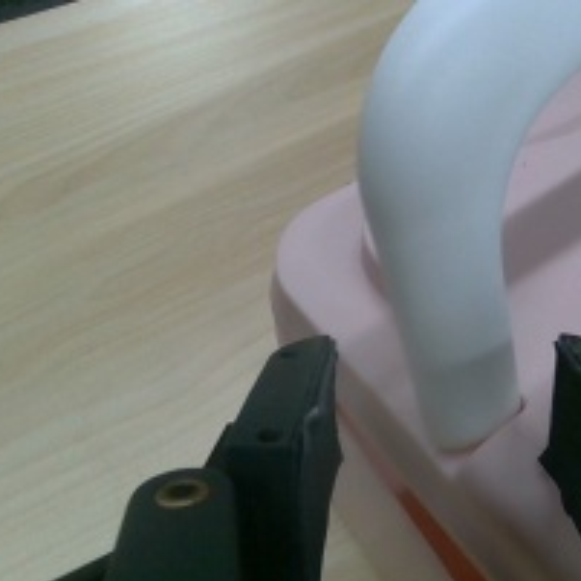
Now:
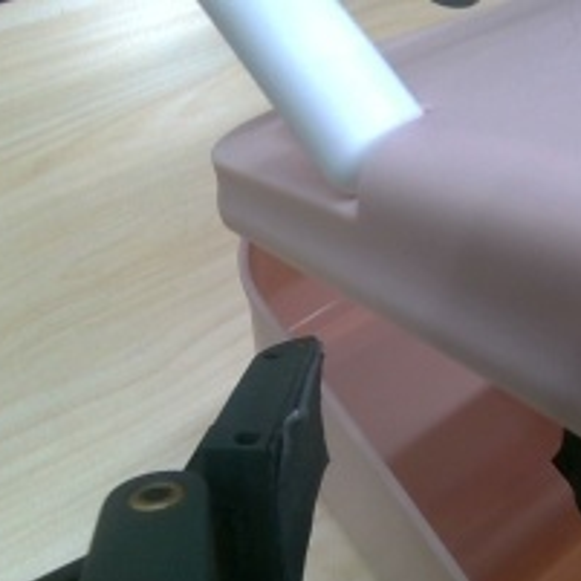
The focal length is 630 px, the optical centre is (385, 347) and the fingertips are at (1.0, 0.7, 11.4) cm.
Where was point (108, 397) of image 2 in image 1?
[138, 418]
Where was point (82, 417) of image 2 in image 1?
[113, 438]
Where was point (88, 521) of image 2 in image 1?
[116, 523]
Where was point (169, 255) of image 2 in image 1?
[196, 276]
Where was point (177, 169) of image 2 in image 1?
[205, 186]
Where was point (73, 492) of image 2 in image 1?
[105, 512]
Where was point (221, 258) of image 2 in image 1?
[247, 279]
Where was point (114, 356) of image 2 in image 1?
[144, 377]
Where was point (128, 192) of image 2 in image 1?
[157, 210]
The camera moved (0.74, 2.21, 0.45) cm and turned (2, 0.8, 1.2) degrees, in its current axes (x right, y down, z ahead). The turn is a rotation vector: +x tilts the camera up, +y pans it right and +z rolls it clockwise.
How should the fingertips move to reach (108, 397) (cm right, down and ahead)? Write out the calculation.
Match in image 1: (138, 418)
Lens distortion: small
Without the rotation = (138, 418) rotated by (-2, -0.8, -1.2) degrees = (128, 446)
Disparity in y = 446 − 397 = 49 px
Pixels from centre = 446 − 347 = 99 px
Depth = (focal length × move down − pixels from centre × move ahead) / disparity = (630 × 2.21 − 99 × 0.45) / 49 = (1392.3 − 44.55) / 49 = 1347.75 / 49 = 27.5 cm
Right of the camera = (x − centre x) × depth / focal length = (108 − 385) × 27.5 / 630 = -12.1 cm
Down from the camera = (y − centre y) × depth / focal length = (397 − 347) × 27.5 / 630 = 2.2 cm
Offset = (right, down, depth) − fingertips = (-12.1, 2.2, 27.5) − (1.0, 0.7, 11.4) = (-13.1, 1.5, 16.1) cm
Between the fingers? no
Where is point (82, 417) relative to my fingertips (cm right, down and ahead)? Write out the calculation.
Match in image 1: (113, 438)
Lens distortion: small
Without the rotation = (113, 438) rotated by (-2, -0.8, -1.2) degrees = (103, 467)
Disparity in y = 467 − 417 = 50 px
Pixels from centre = 467 − 347 = 120 px
Depth = (focal length × move down − pixels from centre × move ahead) / disparity = (630 × 2.21 − 120 × 0.45) / 50 = (1392.3 − 54) / 50 = 1338.3 / 50 = 26.8 cm
Right of the camera = (x − centre x) × depth / focal length = (82 − 385) × 26.8 / 630 = -12.9 cm
Down from the camera = (y − centre y) × depth / focal length = (417 − 347) × 26.8 / 630 = 3.0 cm
Offset = (right, down, depth) − fingertips = (-12.9, 3.0, 26.8) − (1.0, 0.7, 11.4) = (-13.9, 2.3, 15.4) cm
Between the fingers? no
